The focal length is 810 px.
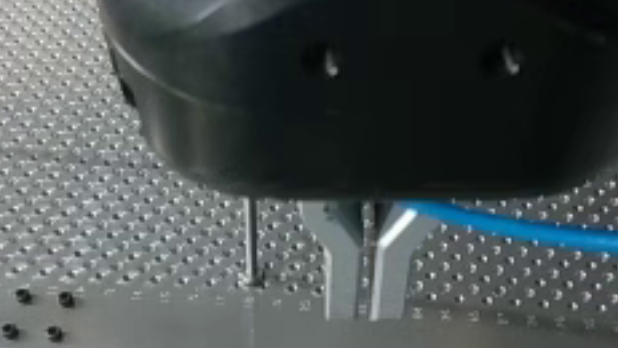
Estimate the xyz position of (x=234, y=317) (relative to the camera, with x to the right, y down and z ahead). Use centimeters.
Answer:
(-5.2, 10.0, 56.1)

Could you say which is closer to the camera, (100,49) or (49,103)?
(49,103)

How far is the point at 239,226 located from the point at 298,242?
1.90 inches

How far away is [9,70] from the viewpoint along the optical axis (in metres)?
0.757

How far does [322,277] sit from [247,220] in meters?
0.078

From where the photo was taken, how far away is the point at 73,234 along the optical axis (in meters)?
0.614

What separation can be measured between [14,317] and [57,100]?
0.240 metres

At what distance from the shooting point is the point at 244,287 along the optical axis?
22.89 inches

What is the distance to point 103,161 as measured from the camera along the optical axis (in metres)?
0.673

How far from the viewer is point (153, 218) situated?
629mm

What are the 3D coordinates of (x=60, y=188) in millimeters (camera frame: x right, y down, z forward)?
(-198, 12, 649)

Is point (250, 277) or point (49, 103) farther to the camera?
point (49, 103)

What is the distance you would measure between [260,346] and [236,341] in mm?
17

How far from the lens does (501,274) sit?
59.7 cm

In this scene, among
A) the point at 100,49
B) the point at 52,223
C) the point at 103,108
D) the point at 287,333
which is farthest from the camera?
the point at 100,49

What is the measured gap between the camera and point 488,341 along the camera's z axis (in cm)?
55.4

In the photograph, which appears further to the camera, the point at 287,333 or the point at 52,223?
the point at 52,223

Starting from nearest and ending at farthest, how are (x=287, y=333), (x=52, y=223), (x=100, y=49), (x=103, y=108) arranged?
(x=287, y=333) → (x=52, y=223) → (x=103, y=108) → (x=100, y=49)

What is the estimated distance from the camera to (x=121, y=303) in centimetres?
56.6

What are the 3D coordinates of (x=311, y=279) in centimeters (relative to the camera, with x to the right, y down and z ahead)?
(0.2, 7.7, 58.9)

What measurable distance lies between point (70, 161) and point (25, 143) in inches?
1.84

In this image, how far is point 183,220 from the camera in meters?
0.627

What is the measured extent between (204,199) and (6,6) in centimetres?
34.1
